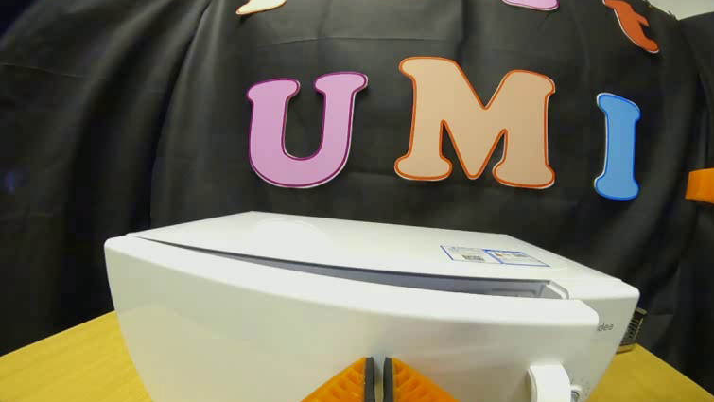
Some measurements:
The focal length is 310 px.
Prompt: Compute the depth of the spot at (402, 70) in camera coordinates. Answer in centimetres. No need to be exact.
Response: 59

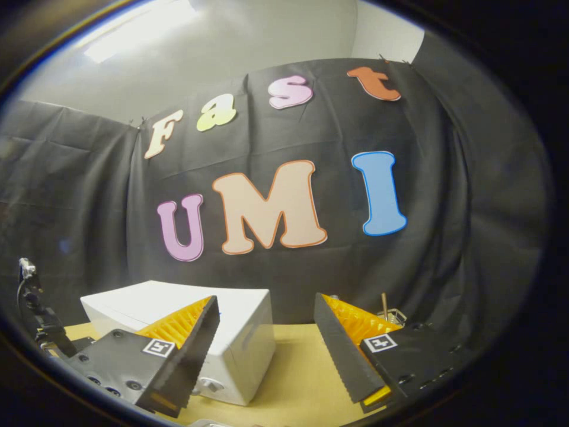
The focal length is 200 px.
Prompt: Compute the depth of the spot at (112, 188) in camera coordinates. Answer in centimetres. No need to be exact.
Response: 75

